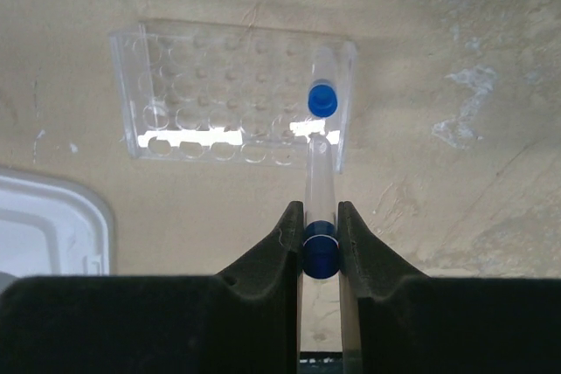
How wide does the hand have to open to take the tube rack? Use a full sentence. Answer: The tube rack is approximately 3.6 inches in width.
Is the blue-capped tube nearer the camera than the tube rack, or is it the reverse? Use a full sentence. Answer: Between the blue-capped tube and the tube rack, the lens is nearest to the blue-capped tube.
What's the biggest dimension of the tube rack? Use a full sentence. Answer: In the real world, the longest dimension of the tube rack is about 6.0 inches.
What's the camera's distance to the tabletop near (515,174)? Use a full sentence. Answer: Seen from the camera, the tabletop lies at a depth of 11.1 inches.
